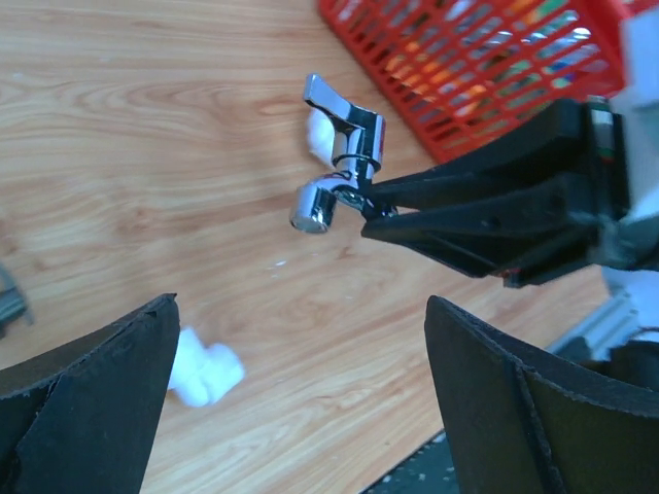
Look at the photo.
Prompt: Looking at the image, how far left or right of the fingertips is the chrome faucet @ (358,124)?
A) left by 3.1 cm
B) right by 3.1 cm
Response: B

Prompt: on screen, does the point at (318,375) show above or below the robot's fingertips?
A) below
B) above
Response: A

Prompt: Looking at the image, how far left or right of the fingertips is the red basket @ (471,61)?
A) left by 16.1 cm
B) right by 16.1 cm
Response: B

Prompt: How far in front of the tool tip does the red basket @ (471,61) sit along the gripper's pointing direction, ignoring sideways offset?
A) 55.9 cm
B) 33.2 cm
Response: B

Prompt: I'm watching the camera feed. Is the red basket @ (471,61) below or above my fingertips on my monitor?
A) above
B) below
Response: A

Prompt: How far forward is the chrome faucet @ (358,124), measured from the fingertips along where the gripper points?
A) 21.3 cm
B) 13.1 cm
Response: B

